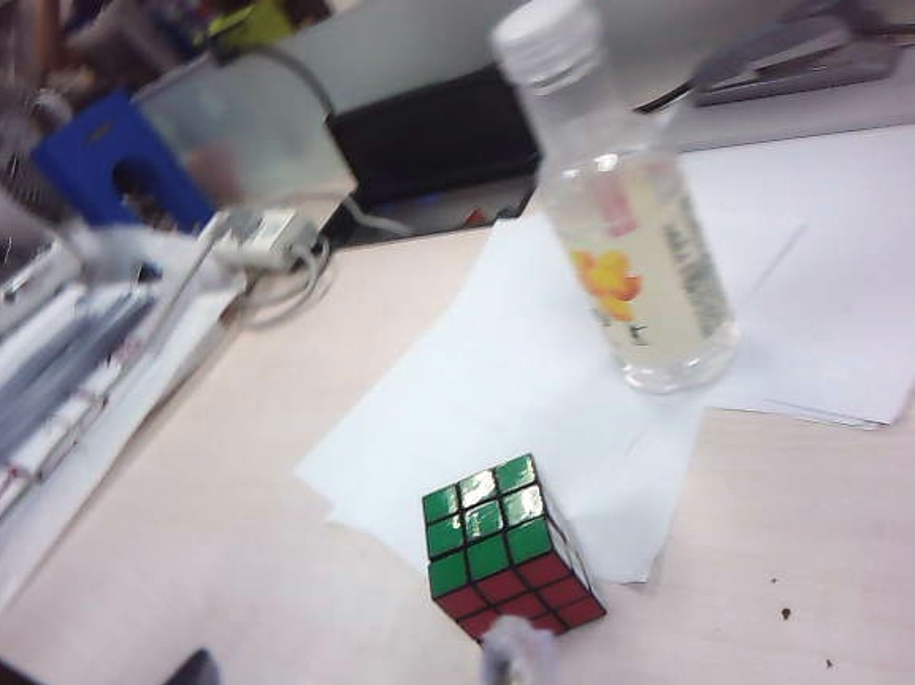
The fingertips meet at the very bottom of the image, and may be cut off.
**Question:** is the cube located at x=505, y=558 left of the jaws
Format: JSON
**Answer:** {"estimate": false}

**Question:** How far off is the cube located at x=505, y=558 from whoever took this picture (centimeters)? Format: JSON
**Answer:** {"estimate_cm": 29.7}

